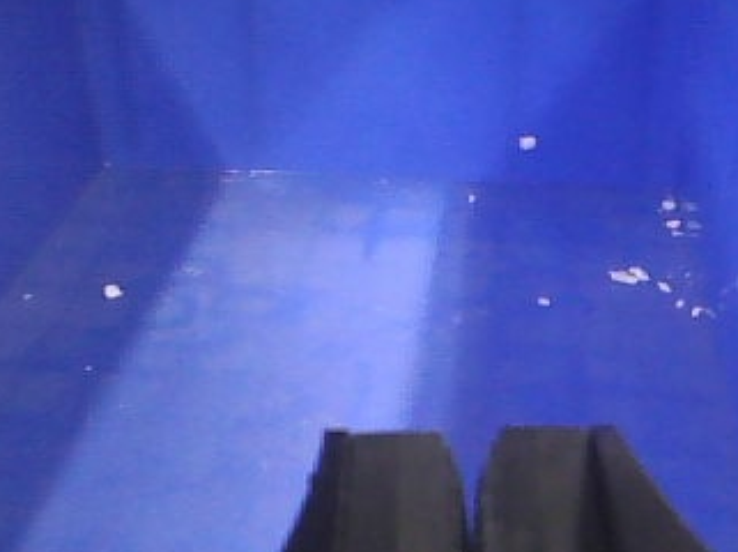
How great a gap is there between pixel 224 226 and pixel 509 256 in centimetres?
14.3

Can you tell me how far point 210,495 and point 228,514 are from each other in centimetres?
1.2

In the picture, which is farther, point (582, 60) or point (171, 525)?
point (582, 60)

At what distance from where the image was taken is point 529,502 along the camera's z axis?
0.333ft

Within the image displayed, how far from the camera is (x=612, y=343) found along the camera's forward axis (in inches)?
18.96

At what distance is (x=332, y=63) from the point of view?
0.59 metres

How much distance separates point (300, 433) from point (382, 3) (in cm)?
24.1

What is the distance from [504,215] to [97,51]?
0.23 m

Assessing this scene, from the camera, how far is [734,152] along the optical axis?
468 mm

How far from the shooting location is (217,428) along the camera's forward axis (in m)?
0.44

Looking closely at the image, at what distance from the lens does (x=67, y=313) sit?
51.0 centimetres

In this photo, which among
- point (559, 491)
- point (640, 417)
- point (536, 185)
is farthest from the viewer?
point (536, 185)

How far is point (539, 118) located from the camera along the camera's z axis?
0.59 m

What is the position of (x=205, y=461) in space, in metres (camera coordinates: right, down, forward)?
(-0.058, 0.067, 0.426)

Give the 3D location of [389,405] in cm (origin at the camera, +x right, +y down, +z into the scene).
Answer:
(0.8, 5.1, 45.0)

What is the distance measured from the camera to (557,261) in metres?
0.54

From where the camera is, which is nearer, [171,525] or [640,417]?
[171,525]

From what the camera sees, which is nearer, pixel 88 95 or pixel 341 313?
pixel 341 313

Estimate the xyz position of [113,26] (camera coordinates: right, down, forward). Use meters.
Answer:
(-0.131, -0.129, 0.595)

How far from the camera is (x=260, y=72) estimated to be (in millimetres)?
597

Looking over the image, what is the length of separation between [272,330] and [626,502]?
404 millimetres

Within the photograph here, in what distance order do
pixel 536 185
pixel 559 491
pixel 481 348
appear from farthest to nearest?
pixel 536 185
pixel 481 348
pixel 559 491

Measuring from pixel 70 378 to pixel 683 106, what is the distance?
319mm
